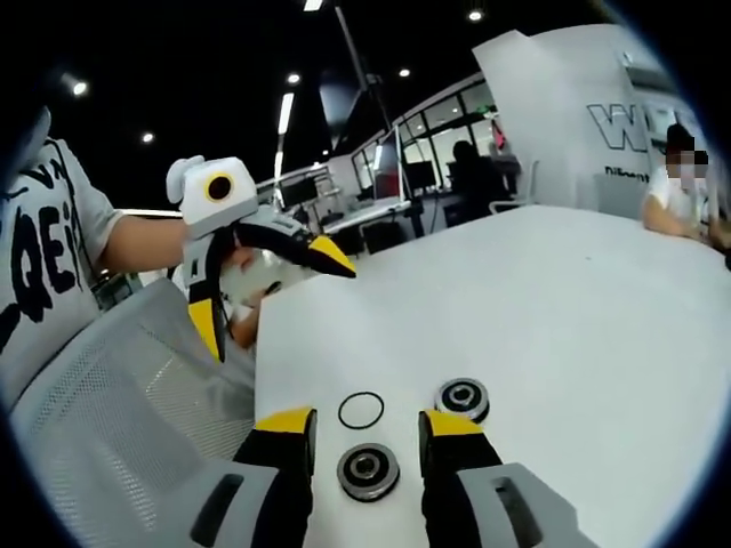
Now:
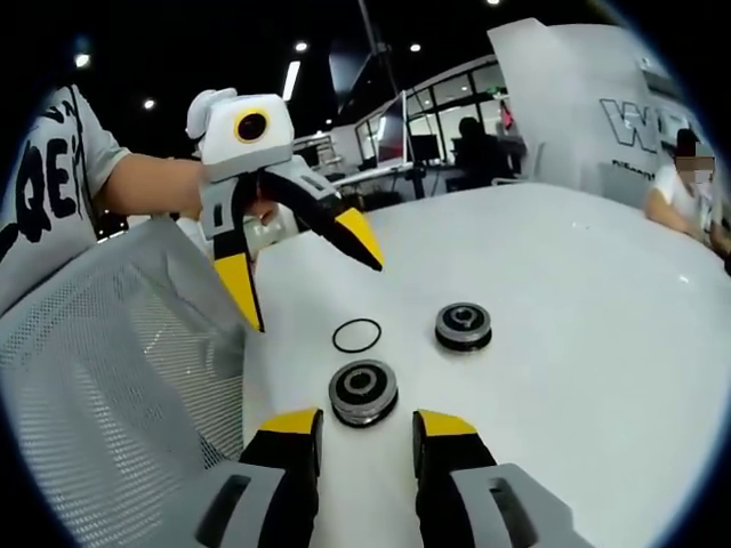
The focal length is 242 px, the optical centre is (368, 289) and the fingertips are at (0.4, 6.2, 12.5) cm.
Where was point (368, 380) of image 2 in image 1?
[372, 465]
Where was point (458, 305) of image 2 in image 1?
[458, 381]
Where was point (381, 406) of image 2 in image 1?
[385, 485]
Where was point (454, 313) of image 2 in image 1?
[453, 392]
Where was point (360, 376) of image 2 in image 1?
[365, 461]
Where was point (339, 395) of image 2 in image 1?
[347, 477]
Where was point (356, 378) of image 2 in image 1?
[362, 463]
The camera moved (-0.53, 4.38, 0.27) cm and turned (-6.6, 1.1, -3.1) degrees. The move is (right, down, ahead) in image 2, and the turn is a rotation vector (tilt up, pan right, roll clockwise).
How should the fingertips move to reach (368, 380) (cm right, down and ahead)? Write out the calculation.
In image 1: (372, 465)
Lens distortion: too large to triangulate
Estimated depth ≈ 13.7 cm
Right of the camera ≈ 0.0 cm
Down from the camera ≈ 5.5 cm
Offset = (right, down, depth) − fingertips = (0.0, 5.5, 13.7) − (0.4, 6.2, 12.5) = (-0.4, -0.7, 1.2) cm
Between the fingers? maybe
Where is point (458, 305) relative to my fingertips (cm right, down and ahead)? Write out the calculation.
In image 1: (458, 381)
Lens distortion: too large to triangulate
Estimated depth ≈ 17.7 cm
Right of the camera ≈ 7.0 cm
Down from the camera ≈ 1.3 cm
Offset = (right, down, depth) − fingertips = (7.0, 1.3, 17.7) − (0.4, 6.2, 12.5) = (6.6, -4.9, 5.2) cm
Between the fingers? no
